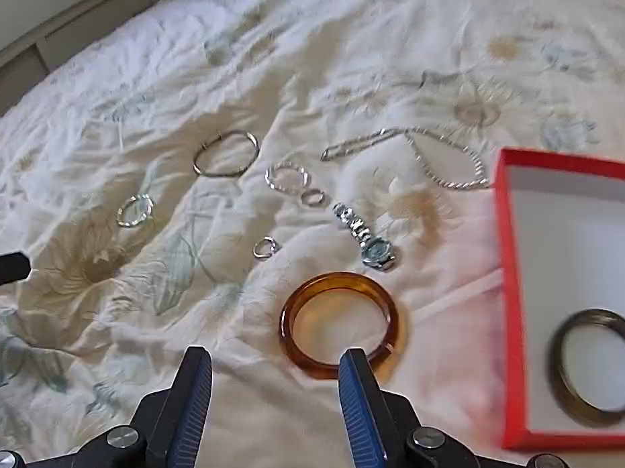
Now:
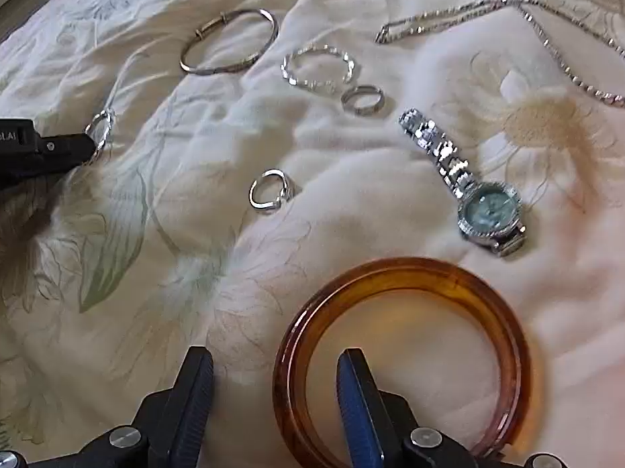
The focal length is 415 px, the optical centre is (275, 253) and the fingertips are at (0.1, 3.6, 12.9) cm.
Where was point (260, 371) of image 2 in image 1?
[270, 327]
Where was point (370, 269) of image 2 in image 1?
[320, 277]
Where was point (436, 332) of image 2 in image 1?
[353, 307]
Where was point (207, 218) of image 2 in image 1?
[231, 263]
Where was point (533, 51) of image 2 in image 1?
[409, 164]
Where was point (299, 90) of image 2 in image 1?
[276, 191]
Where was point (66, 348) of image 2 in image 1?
[151, 334]
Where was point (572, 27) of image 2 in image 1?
[440, 143]
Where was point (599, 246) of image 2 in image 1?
[435, 262]
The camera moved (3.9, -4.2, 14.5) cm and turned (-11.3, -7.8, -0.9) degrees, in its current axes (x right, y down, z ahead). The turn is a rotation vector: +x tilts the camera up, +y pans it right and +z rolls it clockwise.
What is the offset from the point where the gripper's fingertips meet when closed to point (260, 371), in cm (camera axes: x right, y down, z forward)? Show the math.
Same point in image 1: (270, 327)
Lens distortion: small
With the camera's turn undone = (270, 327) rotated by (11.3, 7.8, 0.9) degrees = (326, 245)
Parallax in y = 245 - 371 = -126 px
Pixels from centre = 245 - 253 = -8 px
Depth = (focal length · move down - pixels from centre · move ahead) / parallax = (415 · (-4.2) - (-8) · 14.5) / (-126) = (-1743 - (-116)) / (-126) = -1627 / (-126) = 12.9 cm
Right of the camera = (x - centre x) · depth / focal length = (260 - 275) · 12.9 / 415 = -0.5 cm
Down from the camera = (y - centre y) · depth / focal length = (371 - 253) · 12.9 / 415 = 3.7 cm
From the fingertips = (right, down, depth) - fingertips = (-0.5, 3.7, 12.9) - (0.1, 3.6, 12.9) = (-0.6, 0.1, 0.0) cm
Would the fingertips close on that exact spot? yes
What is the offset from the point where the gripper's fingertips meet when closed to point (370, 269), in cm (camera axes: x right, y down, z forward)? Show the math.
Same point in image 1: (320, 277)
Lens distortion: small
With the camera's turn undone = (320, 277) rotated by (11.3, 7.8, 0.9) degrees = (379, 195)
Parallax in y = 195 - 269 = -74 px
Pixels from centre = 195 - 253 = -58 px
Depth = (focal length · move down - pixels from centre · move ahead) / parallax = (415 · (-4.2) - (-58) · 14.5) / (-74) = (-1743 - (-841)) / (-74) = -902 / (-74) = 12.2 cm
Right of the camera = (x - centre x) · depth / focal length = (370 - 275) · 12.2 / 415 = 2.8 cm
Down from the camera = (y - centre y) · depth / focal length = (269 - 253) · 12.2 / 415 = 0.5 cm
From the fingertips = (right, down, depth) - fingertips = (2.8, 0.5, 12.2) - (0.1, 3.6, 12.9) = (2.7, -3.1, -0.7) cm
Would the fingertips close on that exact spot? no
